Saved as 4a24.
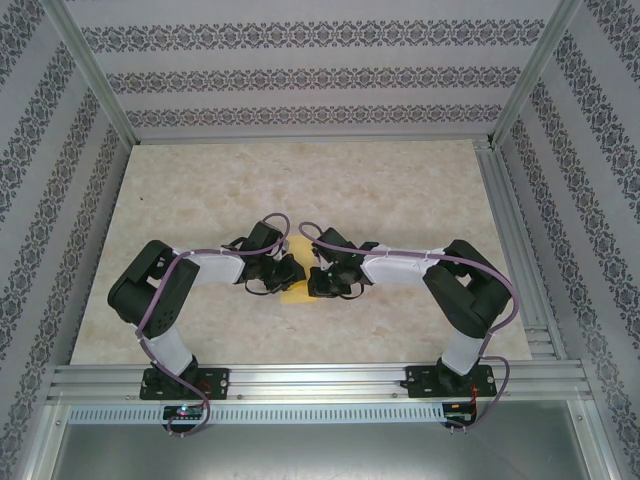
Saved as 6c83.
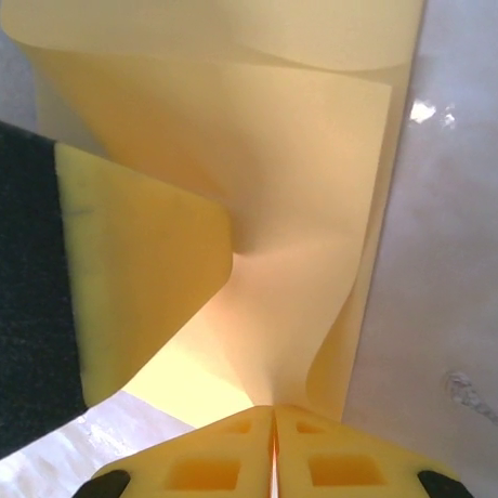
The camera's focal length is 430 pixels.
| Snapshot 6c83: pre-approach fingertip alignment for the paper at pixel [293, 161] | 0.003 meters right, 0.055 meters up. |
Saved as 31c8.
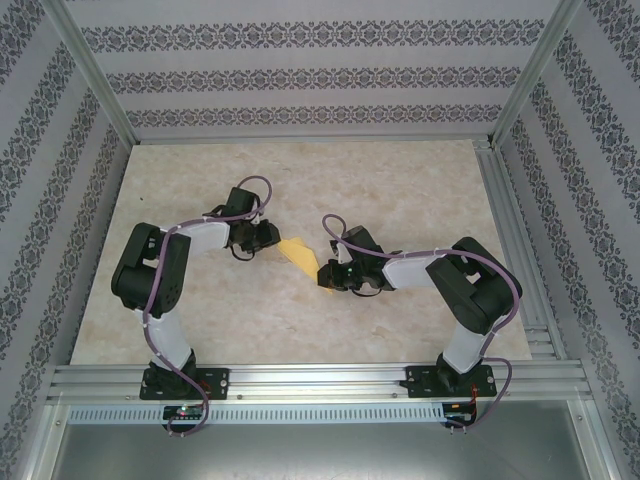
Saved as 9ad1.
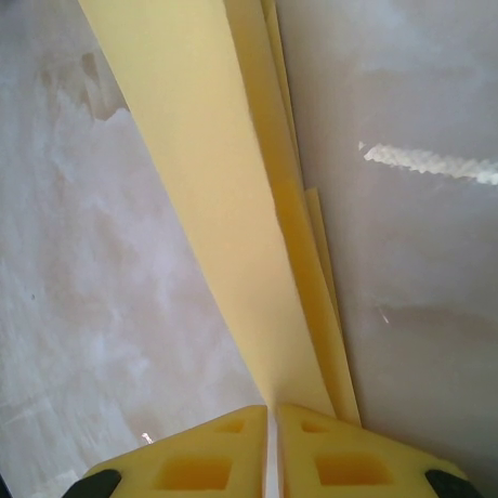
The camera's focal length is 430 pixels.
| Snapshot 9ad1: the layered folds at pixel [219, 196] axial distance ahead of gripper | 0.019 meters. |
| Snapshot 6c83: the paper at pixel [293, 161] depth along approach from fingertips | 0.013 meters. |
